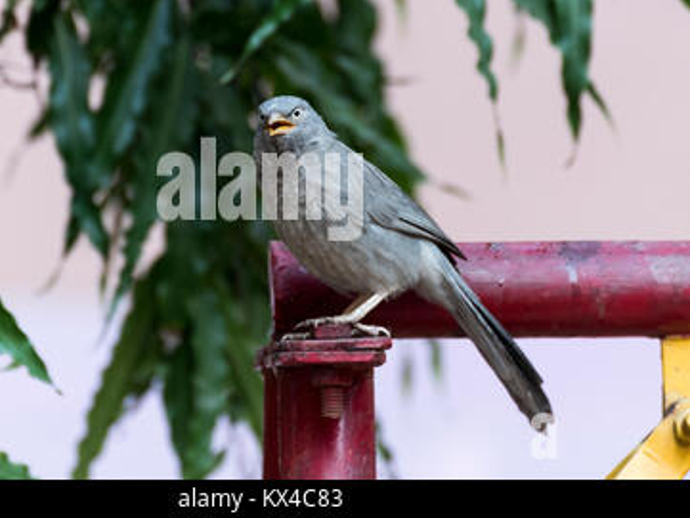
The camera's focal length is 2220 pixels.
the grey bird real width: 0.1 meters.
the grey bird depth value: 1.3 meters.
